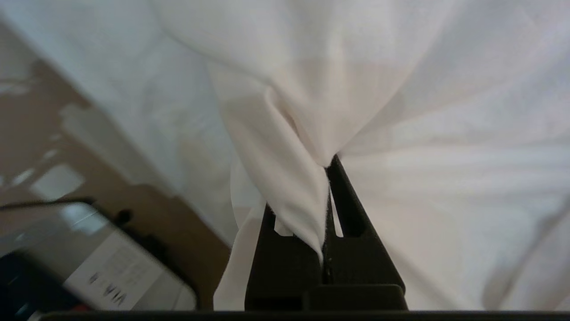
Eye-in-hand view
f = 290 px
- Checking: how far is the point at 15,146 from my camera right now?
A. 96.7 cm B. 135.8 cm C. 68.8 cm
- C
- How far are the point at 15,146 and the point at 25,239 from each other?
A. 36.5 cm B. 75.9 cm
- A
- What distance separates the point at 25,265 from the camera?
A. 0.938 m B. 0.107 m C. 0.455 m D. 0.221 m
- C
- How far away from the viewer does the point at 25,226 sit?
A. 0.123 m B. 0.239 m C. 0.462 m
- C
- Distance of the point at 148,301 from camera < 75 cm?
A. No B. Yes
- B
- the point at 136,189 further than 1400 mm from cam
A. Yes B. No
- B
